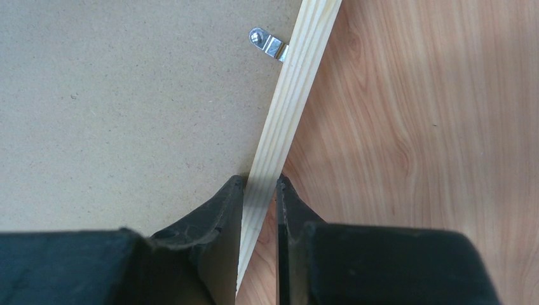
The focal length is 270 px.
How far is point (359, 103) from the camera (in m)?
0.13
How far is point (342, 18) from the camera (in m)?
0.12
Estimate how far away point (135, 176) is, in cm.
16.5
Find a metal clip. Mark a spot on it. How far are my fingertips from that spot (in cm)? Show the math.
Where the fingertips would meet: at (255, 184), depth ≈ 14.9 cm
Metal clip: at (262, 39), depth ≈ 12.2 cm
Forward = object depth − fingertip depth = 12.2 − 14.9 = -2.7 cm
Right of the fingertips ≈ 0.4 cm
Down from the fingertips ≈ -6.8 cm
Distance = √(forward² + right² + down²) = √((-2.7)² + 0.4² + (-6.8)²) = 7.3 cm
